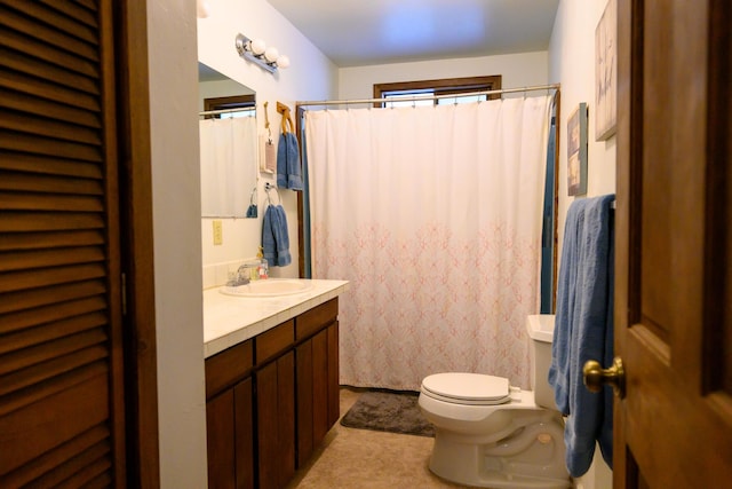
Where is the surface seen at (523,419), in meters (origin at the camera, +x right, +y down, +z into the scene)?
(0.71, 0.79, 2.11)

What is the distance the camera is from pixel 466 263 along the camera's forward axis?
3000mm

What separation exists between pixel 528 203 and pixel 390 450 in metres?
1.65

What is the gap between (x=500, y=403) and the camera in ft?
6.82

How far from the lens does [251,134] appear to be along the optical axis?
8.54 ft

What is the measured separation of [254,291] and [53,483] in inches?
64.0

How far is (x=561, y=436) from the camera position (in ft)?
6.93

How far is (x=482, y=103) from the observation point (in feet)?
9.62

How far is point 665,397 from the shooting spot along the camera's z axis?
0.59 m

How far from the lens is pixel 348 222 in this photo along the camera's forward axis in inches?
127

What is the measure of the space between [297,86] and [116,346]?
2.72 metres

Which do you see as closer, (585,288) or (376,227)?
(585,288)

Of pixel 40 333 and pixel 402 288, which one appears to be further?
pixel 402 288

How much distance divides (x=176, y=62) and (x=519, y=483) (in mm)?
2148

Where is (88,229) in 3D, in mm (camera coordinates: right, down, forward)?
(-435, -23, 733)

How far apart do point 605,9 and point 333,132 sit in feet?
6.66

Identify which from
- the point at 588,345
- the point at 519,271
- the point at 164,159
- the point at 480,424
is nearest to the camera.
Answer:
the point at 164,159

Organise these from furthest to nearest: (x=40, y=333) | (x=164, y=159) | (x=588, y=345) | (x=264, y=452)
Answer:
(x=264, y=452)
(x=588, y=345)
(x=164, y=159)
(x=40, y=333)

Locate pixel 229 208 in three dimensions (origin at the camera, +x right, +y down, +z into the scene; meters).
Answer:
(-0.72, -0.19, 2.46)

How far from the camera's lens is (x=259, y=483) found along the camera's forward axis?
1.67 metres

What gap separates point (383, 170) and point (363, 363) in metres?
1.33

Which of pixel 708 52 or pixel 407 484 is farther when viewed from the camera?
pixel 407 484

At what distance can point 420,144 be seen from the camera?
121 inches
